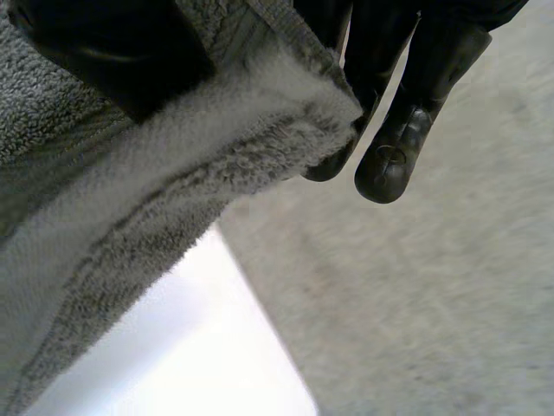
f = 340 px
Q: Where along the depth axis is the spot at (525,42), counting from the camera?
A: about 510 mm
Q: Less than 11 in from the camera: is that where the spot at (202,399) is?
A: no
